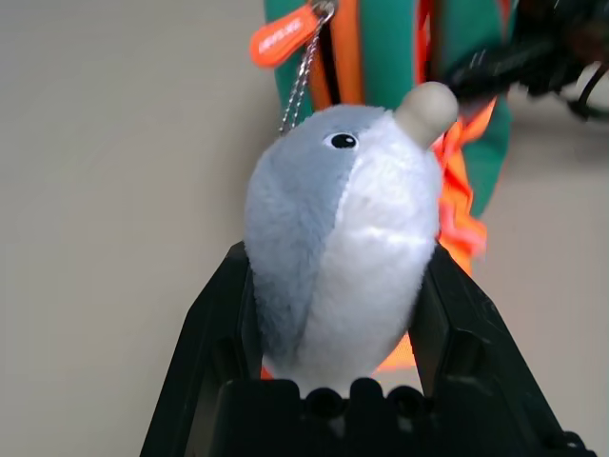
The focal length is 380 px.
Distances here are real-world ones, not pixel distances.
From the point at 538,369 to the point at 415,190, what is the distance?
241 mm

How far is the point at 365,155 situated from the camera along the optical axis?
0.089 m

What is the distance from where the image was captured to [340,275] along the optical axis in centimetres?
8.8

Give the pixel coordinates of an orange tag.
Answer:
(282, 35)

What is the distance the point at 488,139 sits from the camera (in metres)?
0.283

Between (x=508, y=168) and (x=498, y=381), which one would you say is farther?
(x=508, y=168)

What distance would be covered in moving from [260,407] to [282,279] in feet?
0.117

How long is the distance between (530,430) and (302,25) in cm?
16.3

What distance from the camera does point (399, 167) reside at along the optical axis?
0.090 m

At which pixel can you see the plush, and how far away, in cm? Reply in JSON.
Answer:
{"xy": [346, 244], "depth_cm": 8.6}

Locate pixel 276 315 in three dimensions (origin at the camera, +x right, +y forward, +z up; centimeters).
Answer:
(-0.8, 9.8, -2.2)

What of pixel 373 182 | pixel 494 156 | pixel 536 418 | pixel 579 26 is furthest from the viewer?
pixel 494 156

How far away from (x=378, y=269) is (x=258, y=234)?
31 millimetres

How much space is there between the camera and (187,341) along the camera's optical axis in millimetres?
81

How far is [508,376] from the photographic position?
0.071 m

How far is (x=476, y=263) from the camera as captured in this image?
1.013 ft

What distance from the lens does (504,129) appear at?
0.939 ft

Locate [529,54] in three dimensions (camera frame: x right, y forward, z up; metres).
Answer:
(0.132, 0.221, 0.105)

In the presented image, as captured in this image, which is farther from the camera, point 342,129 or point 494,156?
point 494,156
